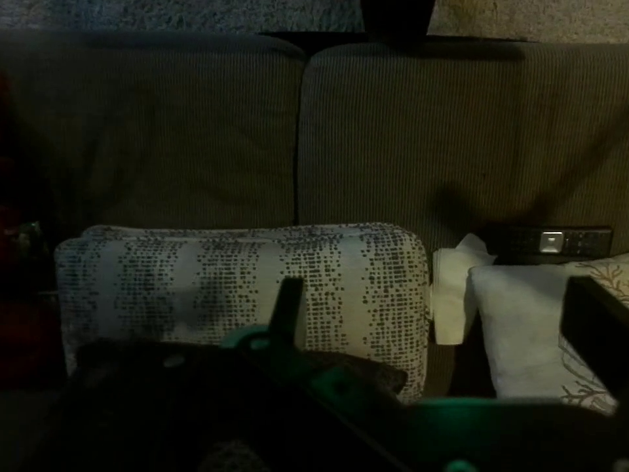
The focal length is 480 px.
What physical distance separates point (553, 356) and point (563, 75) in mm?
429

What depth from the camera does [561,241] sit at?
0.751 m

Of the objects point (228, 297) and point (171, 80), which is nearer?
point (228, 297)

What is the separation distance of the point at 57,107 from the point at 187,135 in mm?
237

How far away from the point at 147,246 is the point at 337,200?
312 mm

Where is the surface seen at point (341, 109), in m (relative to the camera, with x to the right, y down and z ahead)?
(0.045, -0.206, 0.782)

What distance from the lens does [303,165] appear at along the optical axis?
32.62 inches

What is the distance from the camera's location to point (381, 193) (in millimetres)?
800

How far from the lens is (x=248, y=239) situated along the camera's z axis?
758 mm

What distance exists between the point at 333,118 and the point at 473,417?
28.85 inches

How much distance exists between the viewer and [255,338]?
0.122 metres

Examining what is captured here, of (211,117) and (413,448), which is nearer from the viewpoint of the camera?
(413,448)

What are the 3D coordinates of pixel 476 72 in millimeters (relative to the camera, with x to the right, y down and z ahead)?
(254, -256, 737)

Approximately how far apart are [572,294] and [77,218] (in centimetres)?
93.1

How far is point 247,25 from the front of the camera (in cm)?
119.9

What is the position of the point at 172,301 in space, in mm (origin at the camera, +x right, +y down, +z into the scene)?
(-205, 95, 715)

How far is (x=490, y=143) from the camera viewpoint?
2.484ft

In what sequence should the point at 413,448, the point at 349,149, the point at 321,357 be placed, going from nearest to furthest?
the point at 413,448 → the point at 321,357 → the point at 349,149

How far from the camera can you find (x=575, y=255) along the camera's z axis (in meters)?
0.752

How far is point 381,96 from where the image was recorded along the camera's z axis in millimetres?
766

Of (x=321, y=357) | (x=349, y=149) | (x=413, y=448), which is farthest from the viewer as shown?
(x=349, y=149)

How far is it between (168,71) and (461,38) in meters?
0.492
